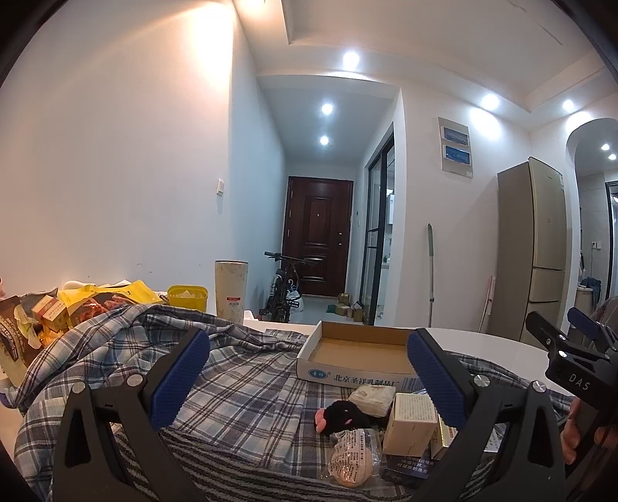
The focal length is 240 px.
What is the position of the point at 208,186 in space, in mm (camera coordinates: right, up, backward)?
(-570, 422, -1218)

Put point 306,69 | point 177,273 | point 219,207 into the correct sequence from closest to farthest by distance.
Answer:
point 177,273, point 219,207, point 306,69

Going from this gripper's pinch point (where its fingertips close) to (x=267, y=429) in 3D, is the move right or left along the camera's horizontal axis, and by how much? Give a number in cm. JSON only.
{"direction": "left", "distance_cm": 4.8}

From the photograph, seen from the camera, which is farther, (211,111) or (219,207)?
(219,207)

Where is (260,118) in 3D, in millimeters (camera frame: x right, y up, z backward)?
(-468, 1366, -1953)

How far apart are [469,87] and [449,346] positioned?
2.212 m

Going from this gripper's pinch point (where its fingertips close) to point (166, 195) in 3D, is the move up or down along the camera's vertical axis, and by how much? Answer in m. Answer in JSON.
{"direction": "up", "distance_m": 0.309}

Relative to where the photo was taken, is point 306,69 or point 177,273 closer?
point 177,273

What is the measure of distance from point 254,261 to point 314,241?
6.534ft

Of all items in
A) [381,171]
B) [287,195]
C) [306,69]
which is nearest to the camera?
[306,69]

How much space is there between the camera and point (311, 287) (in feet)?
14.238

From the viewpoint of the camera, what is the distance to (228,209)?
1.597 m

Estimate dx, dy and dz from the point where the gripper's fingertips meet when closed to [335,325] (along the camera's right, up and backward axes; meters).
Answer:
(0.060, -0.110, -0.385)

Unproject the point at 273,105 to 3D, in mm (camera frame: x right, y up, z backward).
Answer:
(-392, 1707, -2193)

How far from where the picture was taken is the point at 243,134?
5.353 feet

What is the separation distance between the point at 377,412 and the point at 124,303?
1.426ft

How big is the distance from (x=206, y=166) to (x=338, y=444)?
1.340 m

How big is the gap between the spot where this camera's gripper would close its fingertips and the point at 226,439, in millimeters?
197

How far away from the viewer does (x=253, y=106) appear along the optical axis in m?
1.713

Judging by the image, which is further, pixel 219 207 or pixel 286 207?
pixel 286 207

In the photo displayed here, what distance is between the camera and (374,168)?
300.1 centimetres

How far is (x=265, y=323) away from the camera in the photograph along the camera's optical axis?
62.8 centimetres

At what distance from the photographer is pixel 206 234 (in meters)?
1.277

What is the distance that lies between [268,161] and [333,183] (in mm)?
1950

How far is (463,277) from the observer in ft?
5.200

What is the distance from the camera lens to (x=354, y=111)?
2.164 meters

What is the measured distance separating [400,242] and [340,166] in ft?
9.771
